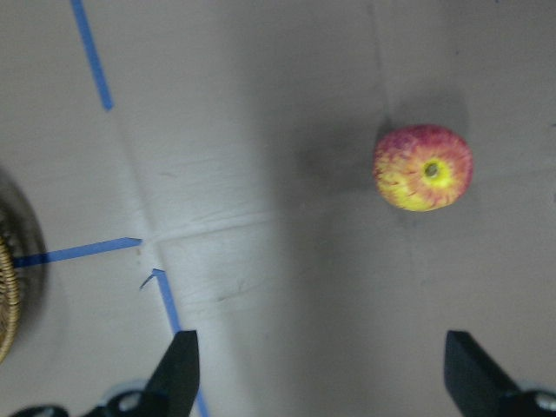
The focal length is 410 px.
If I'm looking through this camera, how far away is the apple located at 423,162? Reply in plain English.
The distance between the lens and the apple located at 423,162 is 28.3 centimeters.
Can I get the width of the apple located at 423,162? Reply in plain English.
The apple located at 423,162 is roughly 6.8 centimeters across.
